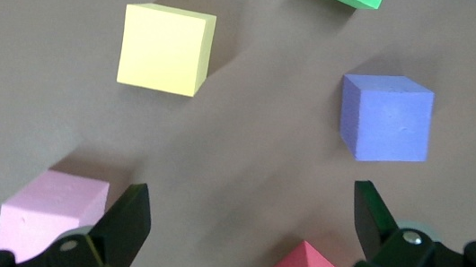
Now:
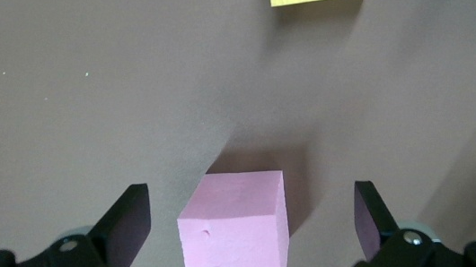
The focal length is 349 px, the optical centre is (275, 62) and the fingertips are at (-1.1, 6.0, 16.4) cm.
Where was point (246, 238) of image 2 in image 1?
[53, 231]
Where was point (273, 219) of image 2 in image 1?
[77, 222]
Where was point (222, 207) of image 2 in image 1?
[44, 202]
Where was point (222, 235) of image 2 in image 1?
[34, 225]
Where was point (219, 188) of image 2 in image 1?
[51, 186]
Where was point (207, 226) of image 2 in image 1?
[25, 215]
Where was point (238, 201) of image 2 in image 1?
[60, 200]
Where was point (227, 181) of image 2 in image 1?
[61, 181]
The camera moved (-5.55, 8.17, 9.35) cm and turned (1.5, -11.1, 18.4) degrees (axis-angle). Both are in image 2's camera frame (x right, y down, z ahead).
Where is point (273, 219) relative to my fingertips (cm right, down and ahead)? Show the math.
Same point in image 1: (77, 222)
Lens distortion: small
With the camera's turn undone = (77, 222) rotated by (-1.5, 11.1, -18.4) degrees = (212, 262)
Shift in x = 212 - 273 = -61 px
Pixels from centre = 212 - 275 = -63 px
Depth = (focal length * move right - pixels from centre * move ahead) / shift = (349 * (-5.55) - (-63) * 9.35) / (-61) = (-1936.95 - (-589.05)) / (-61) = -1347.9 / (-61) = 22.1 cm
Right of the camera ~ -0.1 cm
Down from the camera ~ 10.1 cm
Offset = (right, down, depth) - fingertips = (-0.1, 10.1, 22.1) - (-1.1, 6.0, 16.4) = (1.0, 4.1, 5.7) cm
Between the fingers? no
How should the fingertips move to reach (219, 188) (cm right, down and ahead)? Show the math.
Same point in image 1: (51, 186)
Lens distortion: small
With the camera's turn undone = (51, 186) rotated by (-1.5, 11.1, -18.4) degrees = (180, 235)
Shift in y = 235 - 188 = 47 px
Pixels from centre = 235 - 62 = 173 px
Depth = (focal length * move down - pixels from centre * move ahead) / shift = (349 * 8.17 - 173 * 9.35) / 47 = (2851.33 - 1617.55) / 47 = 1233.78 / 47 = 26.3 cm
Right of the camera = (x - centre x) * depth / focal length = (219 - 275) * 26.3 / 349 = -4.2 cm
Down from the camera = (y - centre y) * depth / focal length = (188 - 62) * 26.3 / 349 = 9.5 cm
Offset = (right, down, depth) - fingertips = (-4.2, 9.5, 26.3) - (-1.1, 6.0, 16.4) = (-3.1, 3.5, 9.9) cm
Between the fingers? no
